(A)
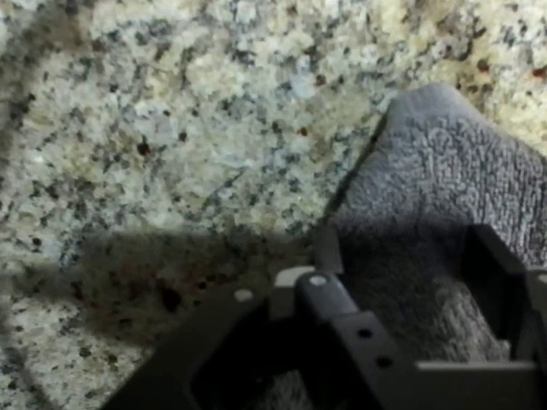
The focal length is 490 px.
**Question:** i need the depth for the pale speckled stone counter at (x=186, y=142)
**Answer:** Around 19.0 cm

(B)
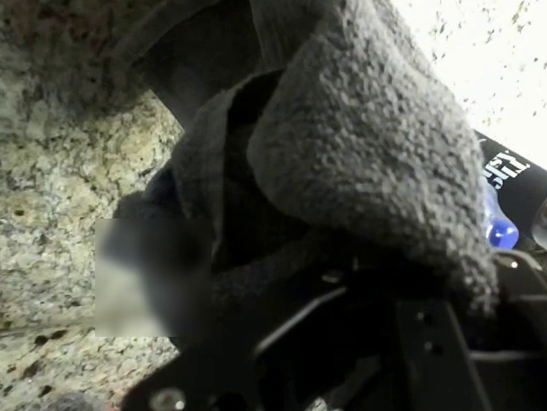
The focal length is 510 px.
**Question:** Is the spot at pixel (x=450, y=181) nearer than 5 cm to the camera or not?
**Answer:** Nope

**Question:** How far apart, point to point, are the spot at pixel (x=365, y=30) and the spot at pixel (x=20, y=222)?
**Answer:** Around 40.2 cm

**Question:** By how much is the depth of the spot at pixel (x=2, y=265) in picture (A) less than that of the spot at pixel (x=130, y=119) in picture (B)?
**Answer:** 23.2 cm

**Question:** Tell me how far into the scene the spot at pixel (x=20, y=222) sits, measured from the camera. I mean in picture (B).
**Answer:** Around 45.0 cm

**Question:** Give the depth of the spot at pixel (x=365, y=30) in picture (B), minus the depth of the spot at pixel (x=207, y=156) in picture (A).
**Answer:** -6.8 cm

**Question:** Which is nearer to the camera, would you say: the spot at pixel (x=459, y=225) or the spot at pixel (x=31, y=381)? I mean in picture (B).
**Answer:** The spot at pixel (x=459, y=225)

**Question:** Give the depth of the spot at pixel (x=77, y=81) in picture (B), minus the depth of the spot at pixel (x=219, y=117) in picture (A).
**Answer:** 22.4 cm

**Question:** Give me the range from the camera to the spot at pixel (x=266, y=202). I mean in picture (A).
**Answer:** Around 19.9 cm

